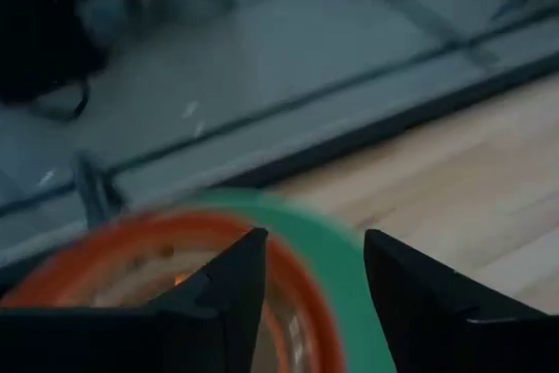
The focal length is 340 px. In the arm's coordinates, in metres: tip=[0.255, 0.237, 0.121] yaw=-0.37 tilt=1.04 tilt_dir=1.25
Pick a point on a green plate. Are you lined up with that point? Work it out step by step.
Green plate: at (326, 245)
Going straight down, the gripper lands at: (324, 318)
Error right in the image: about 0.003 m
Error up in the image: about 0.042 m
Image right, in the arm's axes = (cos(yaw), sin(yaw)) = (cos(-0.37), sin(-0.37)) = (0.932, -0.362)
Image up, in the arm's axes = (-sin(yaw), cos(yaw)) = (0.362, 0.932)
Move = error right * image right + error up * image up = 0.003 * (0.932, -0.362) + 0.042 * (0.362, 0.932) = (0.018, 0.038) m
Target = tip + move = (0.255, 0.237) + (0.018, 0.038) = (0.273, 0.275) m
Length of the move = sqrt(0.018^2 + 0.038^2) = 0.042 m
Lined up (within 0.02 m)? 0.042 >= 0.02, so no
